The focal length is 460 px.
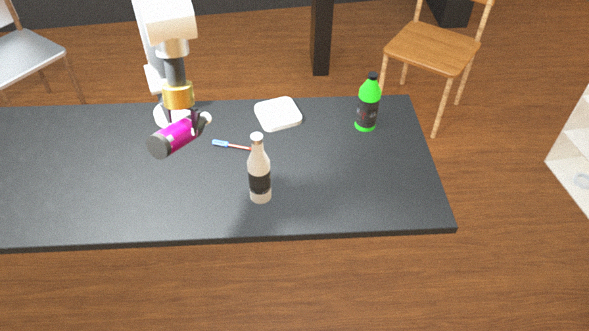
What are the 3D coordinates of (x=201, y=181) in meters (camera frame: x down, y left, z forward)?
(0.047, 0.271, 1.346)

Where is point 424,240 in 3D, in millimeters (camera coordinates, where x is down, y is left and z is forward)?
(364, -637, 2251)

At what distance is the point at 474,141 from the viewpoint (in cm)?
273.4

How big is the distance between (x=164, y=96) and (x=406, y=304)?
4.865 ft

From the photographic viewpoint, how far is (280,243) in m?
2.232

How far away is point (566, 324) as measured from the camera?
196.3cm

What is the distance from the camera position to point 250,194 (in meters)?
1.293

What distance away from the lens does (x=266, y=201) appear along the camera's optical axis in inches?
50.82

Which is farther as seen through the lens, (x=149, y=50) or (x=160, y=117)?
(x=160, y=117)

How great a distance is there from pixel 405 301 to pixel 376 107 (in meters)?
1.005

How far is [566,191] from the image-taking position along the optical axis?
8.111 ft

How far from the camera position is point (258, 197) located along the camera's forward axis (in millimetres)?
1270

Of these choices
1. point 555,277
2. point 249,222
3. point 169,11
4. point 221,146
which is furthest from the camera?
point 555,277

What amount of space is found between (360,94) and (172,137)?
25.23 inches

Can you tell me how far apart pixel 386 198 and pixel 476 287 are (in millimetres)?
1054

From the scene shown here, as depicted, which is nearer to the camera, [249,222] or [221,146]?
[249,222]

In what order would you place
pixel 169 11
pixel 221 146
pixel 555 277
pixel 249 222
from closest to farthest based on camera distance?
pixel 169 11, pixel 249 222, pixel 221 146, pixel 555 277

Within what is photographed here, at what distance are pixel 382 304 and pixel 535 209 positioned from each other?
101.4cm

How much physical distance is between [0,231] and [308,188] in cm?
83.2

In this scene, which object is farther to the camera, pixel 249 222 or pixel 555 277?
pixel 555 277

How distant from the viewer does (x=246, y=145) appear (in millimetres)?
1451

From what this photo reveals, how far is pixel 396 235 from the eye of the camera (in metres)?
1.250

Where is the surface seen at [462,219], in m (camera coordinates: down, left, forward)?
(0.275, -0.851, 2.338)
